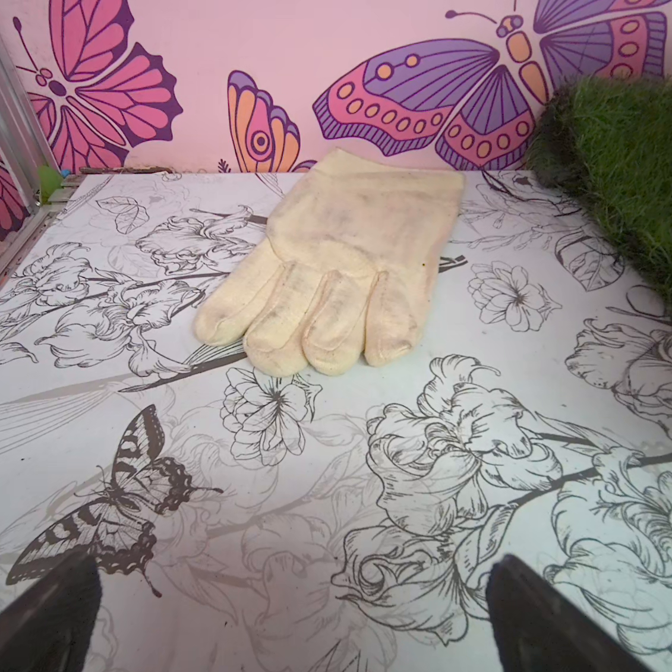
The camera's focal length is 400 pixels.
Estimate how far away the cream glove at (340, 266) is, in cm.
28.4
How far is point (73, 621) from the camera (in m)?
0.08
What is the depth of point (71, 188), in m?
0.41
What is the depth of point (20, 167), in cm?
40.2
